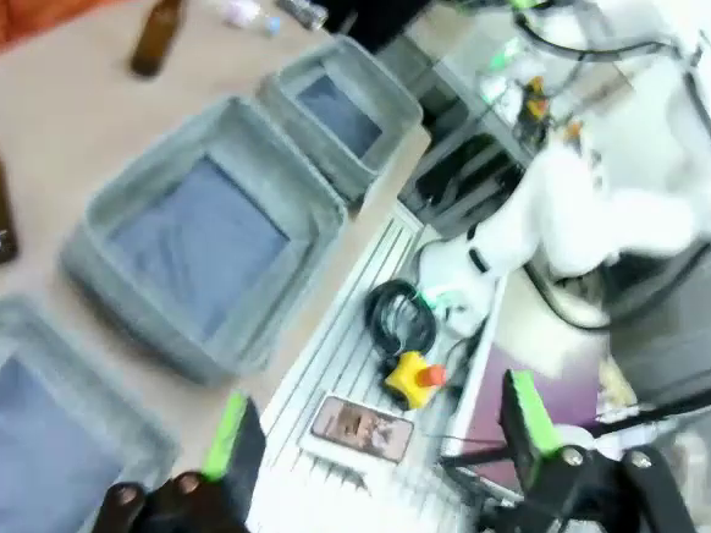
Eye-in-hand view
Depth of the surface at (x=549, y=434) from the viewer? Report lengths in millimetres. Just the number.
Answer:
100
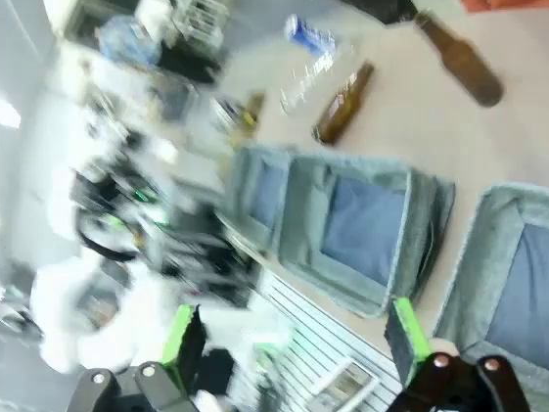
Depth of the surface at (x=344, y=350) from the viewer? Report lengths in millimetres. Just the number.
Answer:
761
